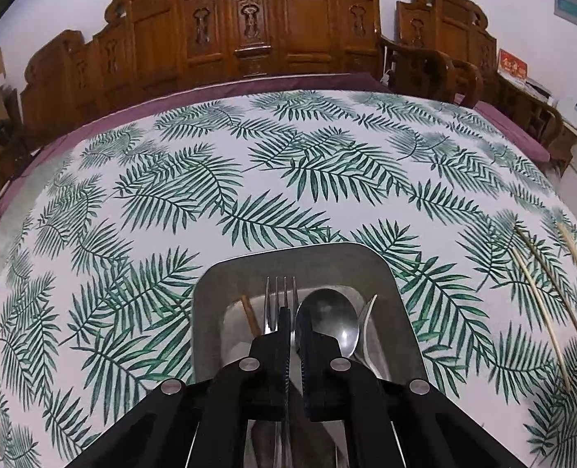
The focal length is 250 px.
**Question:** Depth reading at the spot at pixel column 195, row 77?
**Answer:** 94.3 cm

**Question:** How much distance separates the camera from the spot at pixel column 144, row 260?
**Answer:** 22.5 cm

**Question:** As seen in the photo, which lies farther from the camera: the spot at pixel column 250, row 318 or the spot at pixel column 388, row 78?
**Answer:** the spot at pixel column 388, row 78

